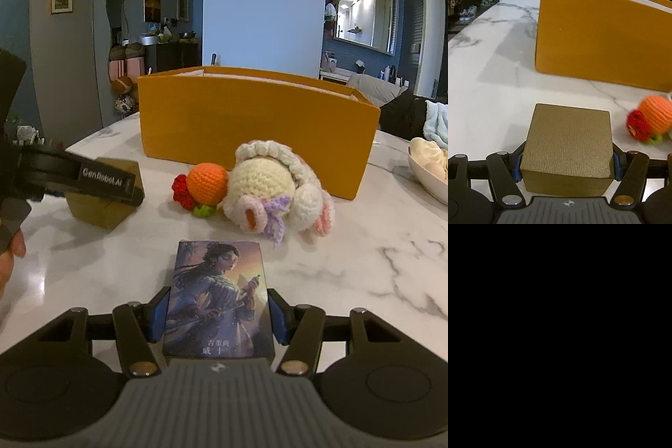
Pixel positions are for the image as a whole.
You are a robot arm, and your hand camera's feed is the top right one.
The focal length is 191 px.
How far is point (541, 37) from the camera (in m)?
0.207
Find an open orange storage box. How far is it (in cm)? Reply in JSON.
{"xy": [620, 40], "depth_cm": 21.1}
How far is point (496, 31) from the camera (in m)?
0.333
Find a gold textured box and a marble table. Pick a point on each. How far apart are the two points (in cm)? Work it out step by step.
Gold textured box: at (568, 145), depth: about 11.4 cm
Marble table: at (454, 91), depth: about 20.1 cm
Offset across the image: about 14.5 cm
Depth offset = 20.1 - 11.4 = 8.7 cm
Total distance = sqrt(offset across the image^2 + depth offset^2) = sqrt(14.5^2 + 8.7^2) = 16.9 cm
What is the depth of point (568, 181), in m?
0.104
